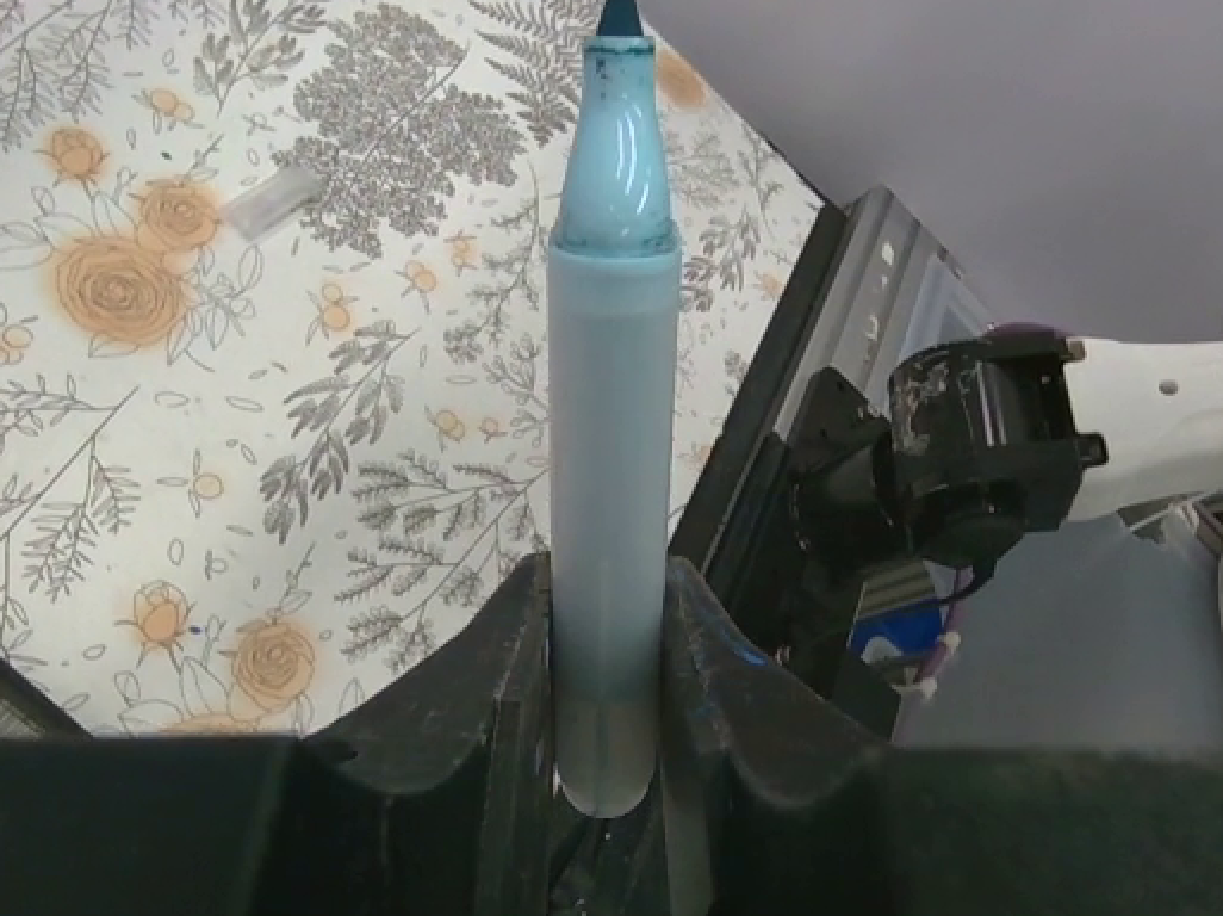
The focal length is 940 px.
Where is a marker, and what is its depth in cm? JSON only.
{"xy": [616, 254], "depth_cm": 9.4}
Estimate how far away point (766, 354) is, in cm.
52.2
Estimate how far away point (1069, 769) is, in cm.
3.3
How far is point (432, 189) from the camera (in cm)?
42.5
